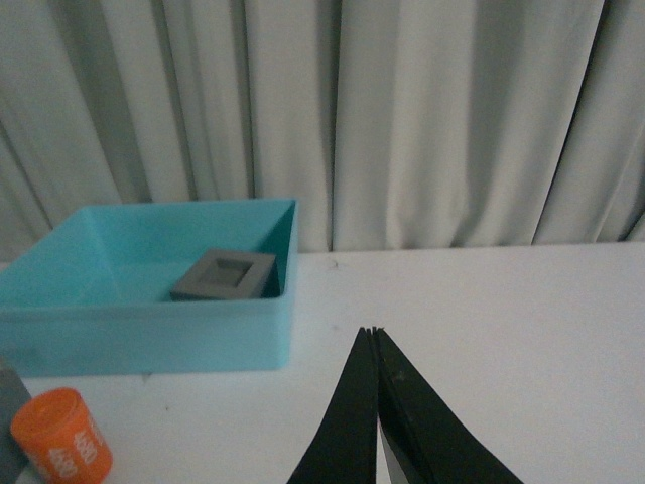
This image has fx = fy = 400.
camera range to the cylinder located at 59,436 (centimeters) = 29.1
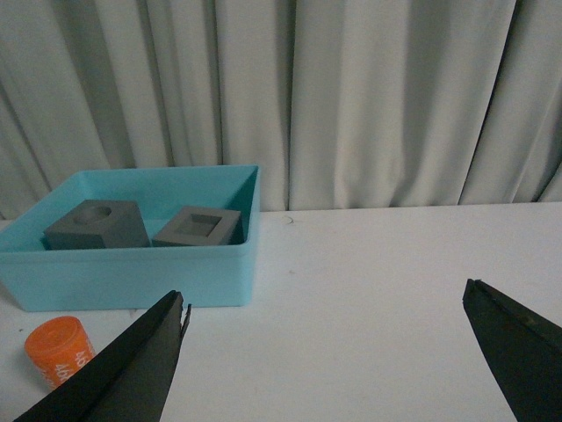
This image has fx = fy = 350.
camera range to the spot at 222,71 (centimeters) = 51.1
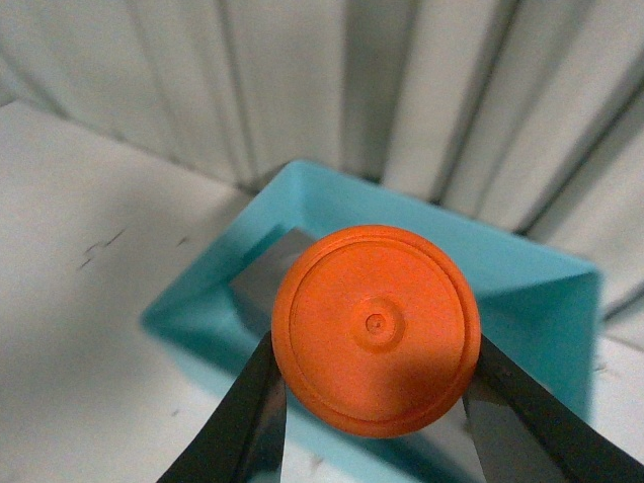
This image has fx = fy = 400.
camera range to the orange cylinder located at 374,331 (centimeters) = 8.5
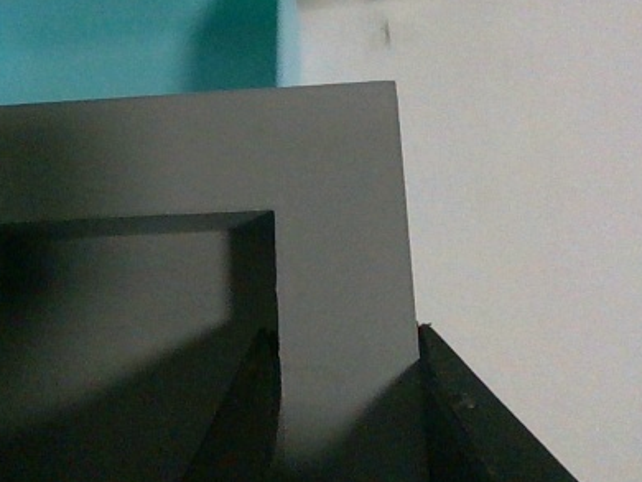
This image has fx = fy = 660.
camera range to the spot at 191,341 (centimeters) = 10.3
